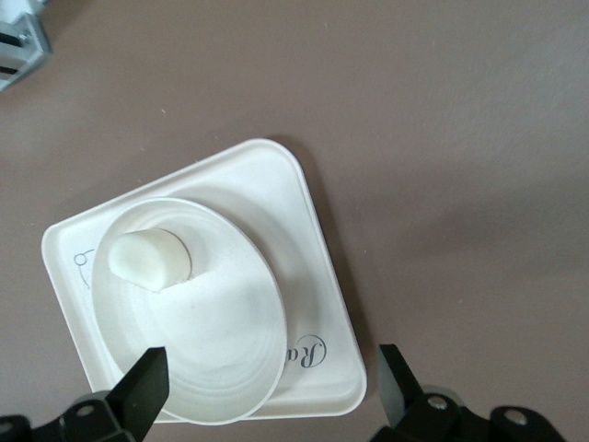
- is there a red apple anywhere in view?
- No, there's no red apple in view.
- Let me know the depth of the plate at column 202, row 321.
- roughly 12.7 inches
- the spot at column 135, row 387 vs the bun at column 149, row 257, which is further away
- the bun at column 149, row 257
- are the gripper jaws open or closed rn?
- open
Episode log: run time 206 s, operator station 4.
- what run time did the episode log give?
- The log gives a run time of 206 s.
- The spot at column 303, row 336 — depth?
- roughly 11.3 inches
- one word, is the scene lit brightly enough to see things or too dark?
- bright
- Tell me if the tray at column 313, row 267 is farther away than the spot at column 527, row 36. Reply YES or NO.
- YES
